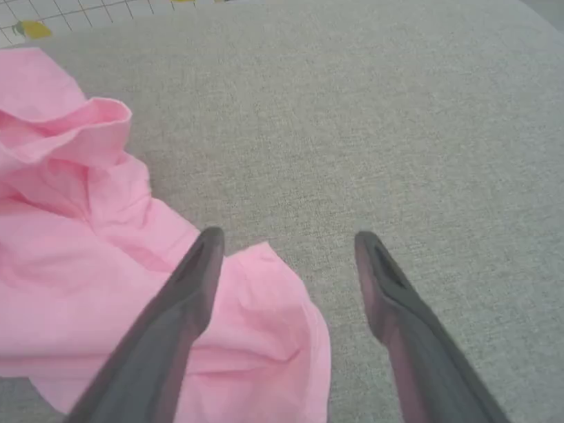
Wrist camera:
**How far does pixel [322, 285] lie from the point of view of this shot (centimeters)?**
Maybe 16.7 centimeters.

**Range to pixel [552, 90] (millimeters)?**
236 millimeters.

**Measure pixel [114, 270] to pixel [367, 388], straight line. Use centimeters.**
Best guess: 11.9 centimeters.

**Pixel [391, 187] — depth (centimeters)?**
Roughly 19.6 centimeters from the viewpoint.

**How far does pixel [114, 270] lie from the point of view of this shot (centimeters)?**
Roughly 14.7 centimeters from the viewpoint.

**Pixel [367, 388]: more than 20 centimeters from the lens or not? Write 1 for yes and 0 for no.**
0

